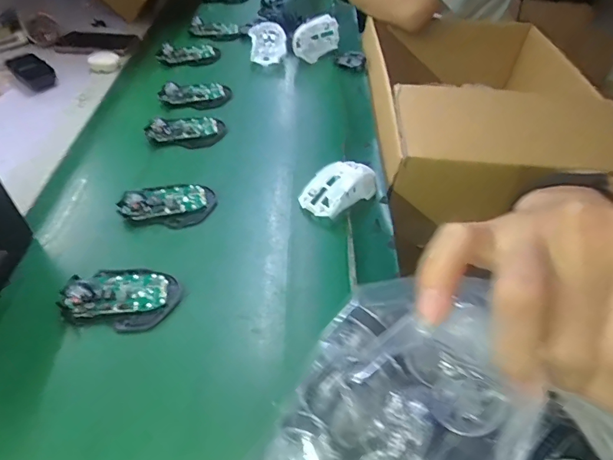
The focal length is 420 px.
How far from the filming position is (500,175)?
1.687 feet

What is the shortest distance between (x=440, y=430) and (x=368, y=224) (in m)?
0.39

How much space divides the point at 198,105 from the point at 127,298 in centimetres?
39.5

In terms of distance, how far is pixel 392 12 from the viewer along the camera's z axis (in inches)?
40.30

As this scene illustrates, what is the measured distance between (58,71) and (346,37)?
2.180 ft

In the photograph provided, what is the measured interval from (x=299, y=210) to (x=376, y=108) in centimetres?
30.1

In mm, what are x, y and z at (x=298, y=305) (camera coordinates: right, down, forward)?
(-8, 81, 452)

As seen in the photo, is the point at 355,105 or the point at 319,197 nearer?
the point at 319,197

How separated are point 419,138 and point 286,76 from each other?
0.46 metres

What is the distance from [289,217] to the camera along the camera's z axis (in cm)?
53.7

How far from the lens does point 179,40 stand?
909 mm

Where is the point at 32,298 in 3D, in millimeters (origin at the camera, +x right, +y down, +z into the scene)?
(-290, 72, 448)

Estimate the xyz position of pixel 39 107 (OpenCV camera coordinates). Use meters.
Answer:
(-0.460, -0.211, 0.730)

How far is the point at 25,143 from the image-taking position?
66.8 centimetres

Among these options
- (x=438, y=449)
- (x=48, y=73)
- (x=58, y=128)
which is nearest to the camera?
(x=438, y=449)

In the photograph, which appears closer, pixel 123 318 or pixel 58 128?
pixel 123 318

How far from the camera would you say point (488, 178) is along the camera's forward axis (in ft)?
1.70

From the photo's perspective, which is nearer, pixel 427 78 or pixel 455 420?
pixel 455 420

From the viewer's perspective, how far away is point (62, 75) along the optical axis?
0.80 meters

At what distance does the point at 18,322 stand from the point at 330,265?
329 millimetres

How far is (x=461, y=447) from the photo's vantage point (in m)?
0.15

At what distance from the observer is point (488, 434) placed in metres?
0.15

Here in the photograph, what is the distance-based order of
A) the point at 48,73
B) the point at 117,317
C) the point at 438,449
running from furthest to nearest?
the point at 48,73 > the point at 117,317 > the point at 438,449
